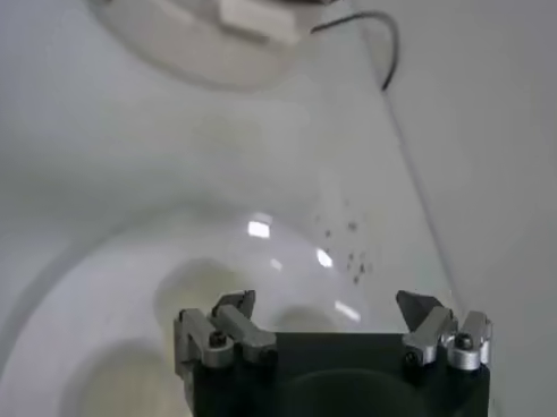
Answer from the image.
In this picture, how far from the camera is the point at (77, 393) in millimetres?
276 millimetres

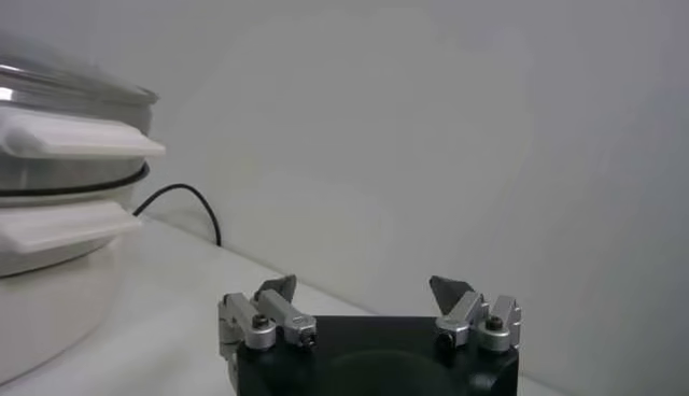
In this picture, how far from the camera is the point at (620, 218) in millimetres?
394 millimetres

